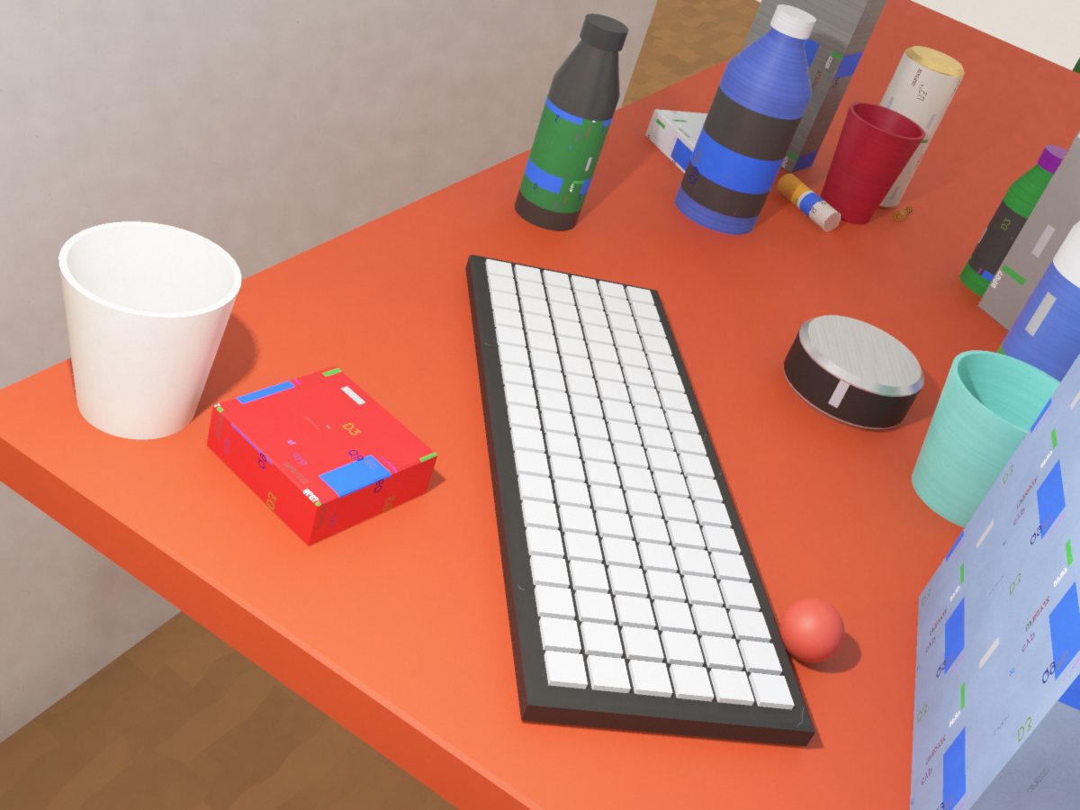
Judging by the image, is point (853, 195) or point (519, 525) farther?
point (853, 195)

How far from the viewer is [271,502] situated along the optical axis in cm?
54.6

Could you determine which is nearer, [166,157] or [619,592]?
[619,592]

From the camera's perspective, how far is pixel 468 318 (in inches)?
28.65

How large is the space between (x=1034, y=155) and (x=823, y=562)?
34.99 inches

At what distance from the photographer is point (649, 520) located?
23.33 inches

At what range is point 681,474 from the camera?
63.6 centimetres

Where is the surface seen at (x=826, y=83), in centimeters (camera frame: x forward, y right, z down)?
(102.9, 24.7, -27.7)

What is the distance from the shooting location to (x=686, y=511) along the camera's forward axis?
23.89 inches

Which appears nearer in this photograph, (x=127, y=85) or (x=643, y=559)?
(x=643, y=559)

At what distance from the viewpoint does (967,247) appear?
3.461ft

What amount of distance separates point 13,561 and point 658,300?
805 mm

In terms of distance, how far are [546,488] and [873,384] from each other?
0.253 metres

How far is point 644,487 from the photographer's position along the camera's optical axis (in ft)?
2.012

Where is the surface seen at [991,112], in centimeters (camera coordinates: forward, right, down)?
(142.9, 53.9, -35.0)

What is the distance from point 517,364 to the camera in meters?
0.673

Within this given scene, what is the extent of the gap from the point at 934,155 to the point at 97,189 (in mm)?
823
